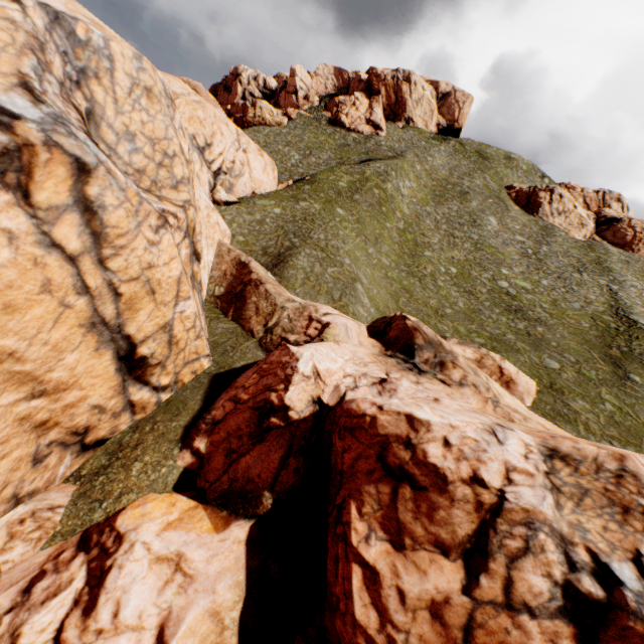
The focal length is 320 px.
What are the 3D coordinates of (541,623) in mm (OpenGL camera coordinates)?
(5548, -7604, -8125)

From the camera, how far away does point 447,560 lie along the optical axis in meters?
9.09

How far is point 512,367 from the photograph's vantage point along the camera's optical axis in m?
21.8

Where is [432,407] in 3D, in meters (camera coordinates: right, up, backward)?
(4.09, -3.16, -11.95)

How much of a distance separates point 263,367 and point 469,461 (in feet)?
31.6

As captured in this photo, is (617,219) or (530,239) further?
(617,219)

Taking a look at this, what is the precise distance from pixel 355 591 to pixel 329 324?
43.2 feet

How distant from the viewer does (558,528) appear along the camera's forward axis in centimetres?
930

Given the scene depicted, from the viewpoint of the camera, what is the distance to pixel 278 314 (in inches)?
821

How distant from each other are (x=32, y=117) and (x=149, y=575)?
42.7ft

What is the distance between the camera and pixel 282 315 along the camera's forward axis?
2081 centimetres

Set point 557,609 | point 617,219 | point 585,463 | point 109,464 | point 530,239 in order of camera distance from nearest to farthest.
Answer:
point 557,609
point 585,463
point 109,464
point 530,239
point 617,219

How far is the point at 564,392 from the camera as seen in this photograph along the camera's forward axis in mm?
23156

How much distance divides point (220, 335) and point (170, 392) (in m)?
4.98

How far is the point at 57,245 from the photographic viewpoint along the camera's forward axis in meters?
9.27

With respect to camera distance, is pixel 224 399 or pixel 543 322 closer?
pixel 224 399

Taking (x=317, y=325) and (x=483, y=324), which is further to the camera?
(x=483, y=324)

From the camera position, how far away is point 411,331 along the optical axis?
21.3 meters

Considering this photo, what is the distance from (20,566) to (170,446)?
17.3 feet

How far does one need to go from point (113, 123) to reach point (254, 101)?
235 ft

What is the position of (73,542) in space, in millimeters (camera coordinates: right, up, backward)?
(-7950, -7079, -10320)

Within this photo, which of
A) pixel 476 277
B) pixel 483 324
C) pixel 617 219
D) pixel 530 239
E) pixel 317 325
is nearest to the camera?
pixel 317 325

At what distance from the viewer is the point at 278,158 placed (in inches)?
2188
